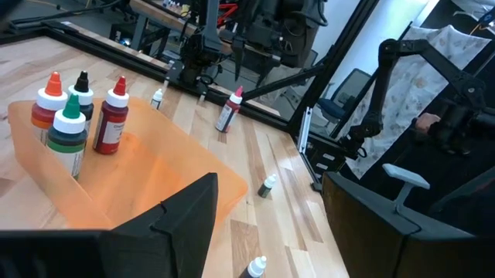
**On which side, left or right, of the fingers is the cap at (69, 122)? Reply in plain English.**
Left, that's it.

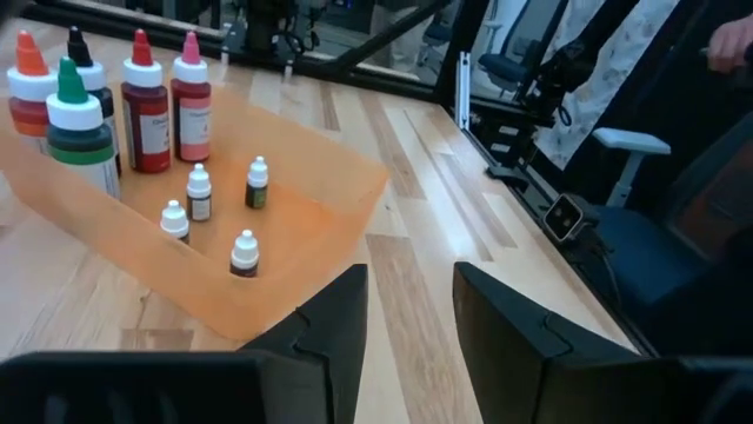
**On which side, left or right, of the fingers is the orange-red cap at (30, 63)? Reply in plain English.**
Left, that's it.

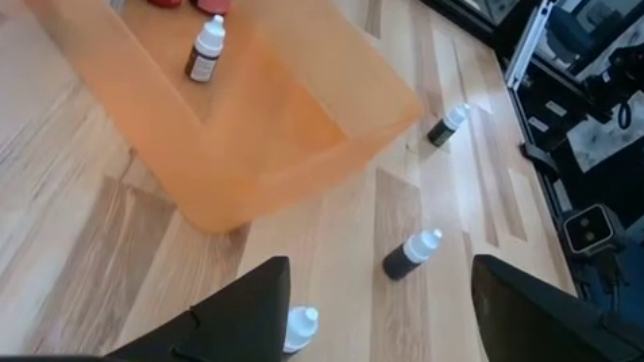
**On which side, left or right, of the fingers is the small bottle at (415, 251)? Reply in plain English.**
Right, that's it.

